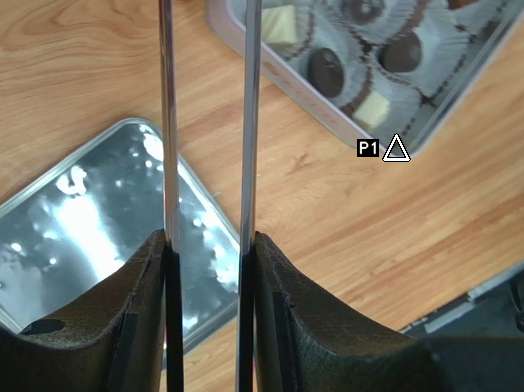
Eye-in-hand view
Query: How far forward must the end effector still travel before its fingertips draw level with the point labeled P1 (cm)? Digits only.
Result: 16
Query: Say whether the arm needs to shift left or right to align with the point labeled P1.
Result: right
